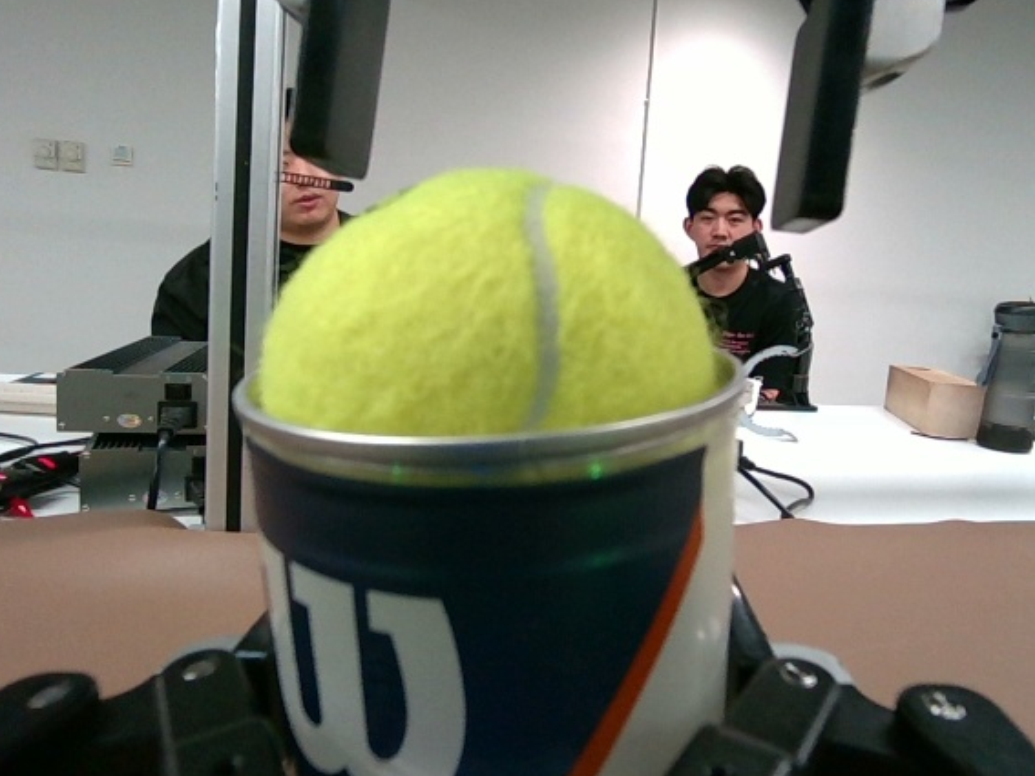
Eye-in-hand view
<question>From the image, estimate how long the ball really is.
1) 0.2in
2) 2.2in
3) 1.1in
4) 0.5in</question>
<answer>2</answer>
<question>Can you tell how far the ball is from the camera?
1) 1.9in
2) 3.2in</question>
<answer>2</answer>
<question>Between the can at pixel x=486, y=616 and the ball at pixel x=490, y=311, what's the distance?
1) 1.4in
2) 2.2in
3) 0.9in</question>
<answer>1</answer>
<question>Work out how far the can is from the camera's viewpoint.
1) 3.2in
2) 1.3in
3) 4.8in
4) 2.1in</question>
<answer>1</answer>
